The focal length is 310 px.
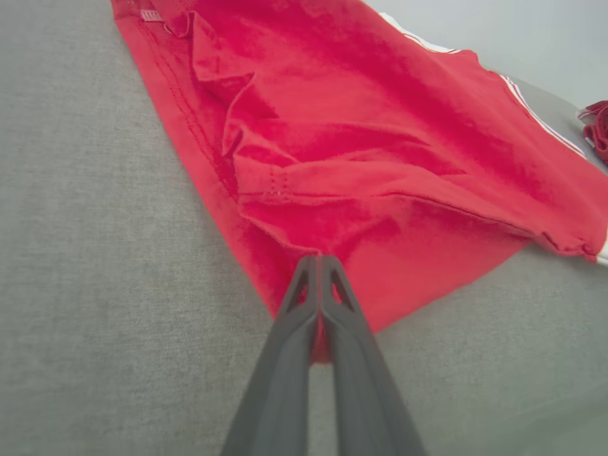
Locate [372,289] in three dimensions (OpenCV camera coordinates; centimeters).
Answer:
(3.5, 3.2, 15.9)

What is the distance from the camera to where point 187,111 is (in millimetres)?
182

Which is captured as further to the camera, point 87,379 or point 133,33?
point 133,33

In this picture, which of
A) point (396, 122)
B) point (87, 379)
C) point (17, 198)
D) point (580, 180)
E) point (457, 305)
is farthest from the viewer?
point (580, 180)

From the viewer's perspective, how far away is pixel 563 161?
28.5 centimetres

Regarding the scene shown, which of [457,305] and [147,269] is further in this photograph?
[457,305]

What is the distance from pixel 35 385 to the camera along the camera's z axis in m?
0.106

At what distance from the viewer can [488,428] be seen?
0.157 meters

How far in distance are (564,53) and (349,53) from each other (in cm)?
75.6

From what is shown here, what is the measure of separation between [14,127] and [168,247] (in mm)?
92

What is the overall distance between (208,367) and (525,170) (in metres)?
0.264

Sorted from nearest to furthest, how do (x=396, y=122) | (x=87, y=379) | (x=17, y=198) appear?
(x=87, y=379)
(x=17, y=198)
(x=396, y=122)

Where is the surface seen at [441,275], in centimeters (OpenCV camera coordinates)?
(8.3, 2.9, 18.5)

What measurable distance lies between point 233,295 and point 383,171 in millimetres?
93

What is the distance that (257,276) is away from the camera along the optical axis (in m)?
0.143

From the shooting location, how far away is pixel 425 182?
0.166m

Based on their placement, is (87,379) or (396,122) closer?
(87,379)

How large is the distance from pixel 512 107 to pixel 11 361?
0.456m

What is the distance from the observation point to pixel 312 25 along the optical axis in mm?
234

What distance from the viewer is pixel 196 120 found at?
0.180m

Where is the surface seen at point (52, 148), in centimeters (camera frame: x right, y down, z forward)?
(-11.5, -3.6, 14.9)

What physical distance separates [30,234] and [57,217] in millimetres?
11

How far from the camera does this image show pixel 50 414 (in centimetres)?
10.4
